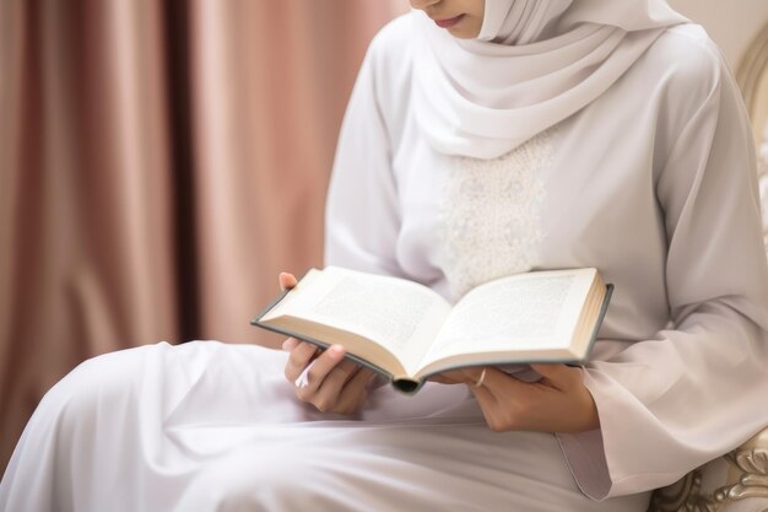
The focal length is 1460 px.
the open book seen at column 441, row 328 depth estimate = 126.3 centimeters
